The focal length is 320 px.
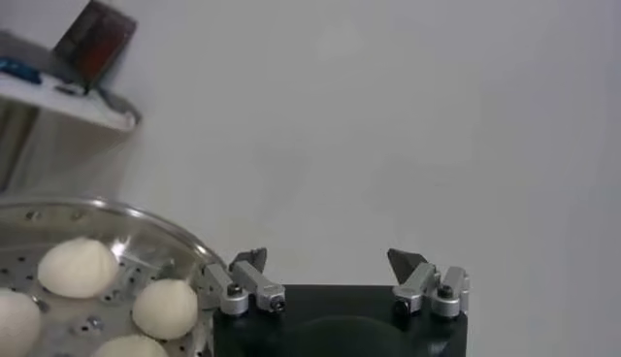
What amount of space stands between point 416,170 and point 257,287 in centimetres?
33.8

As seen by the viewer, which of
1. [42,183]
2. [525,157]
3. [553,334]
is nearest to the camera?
[553,334]

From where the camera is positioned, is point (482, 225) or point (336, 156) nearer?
point (482, 225)

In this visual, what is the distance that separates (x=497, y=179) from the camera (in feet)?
1.266

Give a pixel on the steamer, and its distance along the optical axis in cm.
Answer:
[117,208], 43.2 cm

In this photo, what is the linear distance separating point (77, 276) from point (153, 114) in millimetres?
562

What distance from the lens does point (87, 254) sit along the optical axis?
364 millimetres

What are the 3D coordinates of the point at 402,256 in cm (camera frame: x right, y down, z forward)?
(5.7, 5.0, 20.6)

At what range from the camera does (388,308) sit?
0.152 metres

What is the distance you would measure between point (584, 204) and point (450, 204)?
0.134 meters

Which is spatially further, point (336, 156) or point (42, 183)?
point (42, 183)

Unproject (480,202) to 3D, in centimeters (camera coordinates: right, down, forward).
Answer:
(20.6, 2.8, 39.2)

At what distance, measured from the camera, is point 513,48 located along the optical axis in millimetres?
402

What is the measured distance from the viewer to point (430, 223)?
419 mm

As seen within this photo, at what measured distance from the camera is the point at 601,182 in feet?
1.091

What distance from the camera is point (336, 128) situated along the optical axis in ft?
1.721

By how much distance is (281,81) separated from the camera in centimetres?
60.9

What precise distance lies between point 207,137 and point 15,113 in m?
0.928
